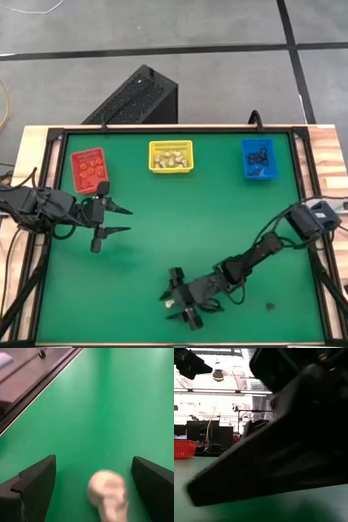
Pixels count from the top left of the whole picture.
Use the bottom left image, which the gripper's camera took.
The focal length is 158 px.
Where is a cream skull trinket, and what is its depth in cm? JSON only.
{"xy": [107, 492], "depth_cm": 8.2}
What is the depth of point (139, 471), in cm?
9.4
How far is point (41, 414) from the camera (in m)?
0.16
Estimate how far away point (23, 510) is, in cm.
6.0
